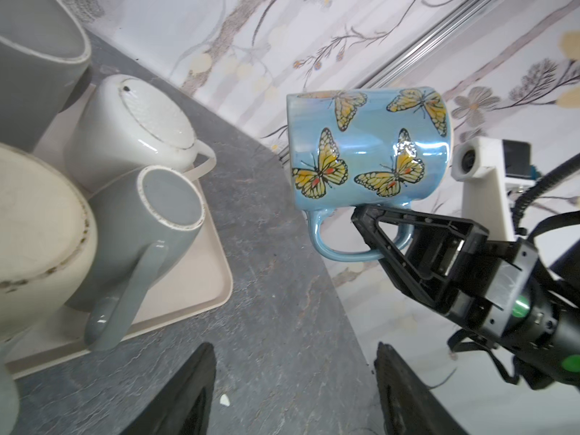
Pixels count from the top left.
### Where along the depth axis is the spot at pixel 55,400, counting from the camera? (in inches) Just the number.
6.3

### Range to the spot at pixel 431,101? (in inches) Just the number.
6.4

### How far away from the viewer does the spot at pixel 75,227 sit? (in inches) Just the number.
4.9

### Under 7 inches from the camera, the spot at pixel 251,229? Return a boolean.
false

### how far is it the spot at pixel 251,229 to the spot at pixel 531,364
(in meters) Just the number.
0.374

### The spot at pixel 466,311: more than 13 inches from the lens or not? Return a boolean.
false

